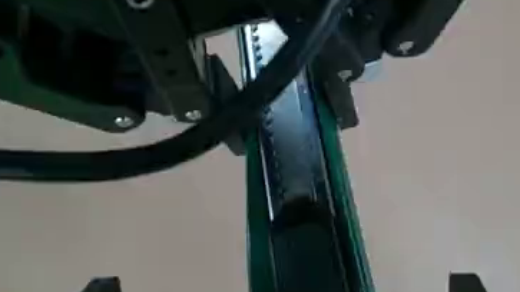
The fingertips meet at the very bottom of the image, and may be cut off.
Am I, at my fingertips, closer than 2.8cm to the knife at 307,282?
Yes.
